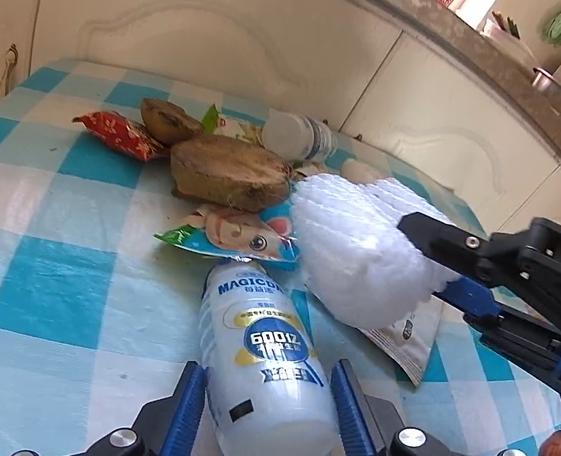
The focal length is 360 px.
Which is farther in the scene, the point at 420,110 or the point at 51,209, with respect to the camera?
the point at 420,110

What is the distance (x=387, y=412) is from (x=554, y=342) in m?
0.121

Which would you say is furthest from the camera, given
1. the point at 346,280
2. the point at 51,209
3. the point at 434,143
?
the point at 434,143

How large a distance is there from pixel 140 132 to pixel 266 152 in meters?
0.092

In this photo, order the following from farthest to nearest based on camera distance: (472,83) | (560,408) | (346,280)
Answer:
(472,83) → (560,408) → (346,280)

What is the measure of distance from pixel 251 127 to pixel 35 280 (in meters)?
0.220

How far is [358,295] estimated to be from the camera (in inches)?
5.73

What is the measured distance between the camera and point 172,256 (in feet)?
0.616

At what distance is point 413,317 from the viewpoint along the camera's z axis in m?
0.226

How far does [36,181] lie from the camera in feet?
0.592

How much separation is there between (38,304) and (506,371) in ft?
1.160

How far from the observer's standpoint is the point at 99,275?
158 mm

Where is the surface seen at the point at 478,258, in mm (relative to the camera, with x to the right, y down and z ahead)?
(78, 10, 124)

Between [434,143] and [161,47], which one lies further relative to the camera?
[434,143]

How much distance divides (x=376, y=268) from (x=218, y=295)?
0.065 meters

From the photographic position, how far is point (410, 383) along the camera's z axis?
0.640ft

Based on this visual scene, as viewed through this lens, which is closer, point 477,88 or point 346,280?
point 346,280

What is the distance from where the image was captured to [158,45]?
1.123 feet

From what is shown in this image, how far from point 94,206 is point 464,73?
44.6 cm

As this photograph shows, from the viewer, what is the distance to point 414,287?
5.63 inches

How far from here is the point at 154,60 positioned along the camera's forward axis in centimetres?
35.3

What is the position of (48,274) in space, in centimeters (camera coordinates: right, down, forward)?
(-11.2, 1.9, 14.5)

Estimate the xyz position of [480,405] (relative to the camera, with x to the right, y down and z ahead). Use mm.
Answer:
(152, 126, 209)
